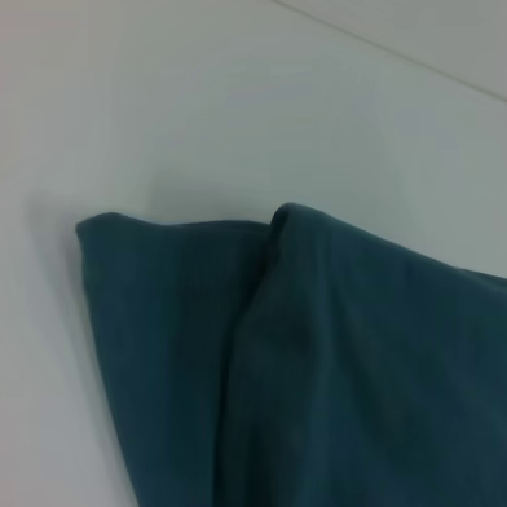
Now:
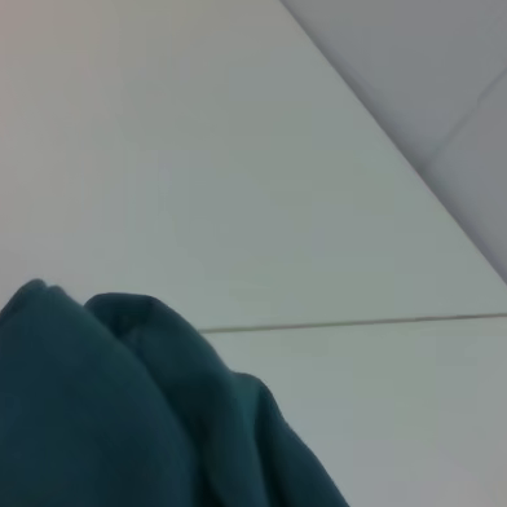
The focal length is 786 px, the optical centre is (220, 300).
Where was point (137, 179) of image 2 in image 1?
out of view
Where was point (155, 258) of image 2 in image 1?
out of view
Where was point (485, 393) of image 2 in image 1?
out of view
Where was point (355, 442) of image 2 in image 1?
out of view
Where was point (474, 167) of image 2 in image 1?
out of view
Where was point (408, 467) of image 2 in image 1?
out of view
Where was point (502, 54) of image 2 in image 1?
out of view
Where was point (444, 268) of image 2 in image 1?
out of view
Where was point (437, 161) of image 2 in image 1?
out of view
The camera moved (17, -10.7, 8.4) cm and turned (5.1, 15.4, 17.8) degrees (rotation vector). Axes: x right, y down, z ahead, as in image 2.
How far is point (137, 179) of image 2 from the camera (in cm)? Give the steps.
Match in image 1: out of view, so can't triangulate
Estimated depth ≈ 54.6 cm
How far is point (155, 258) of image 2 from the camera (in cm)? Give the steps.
Match in image 1: out of view, so can't triangulate
Estimated depth ≈ 49.5 cm
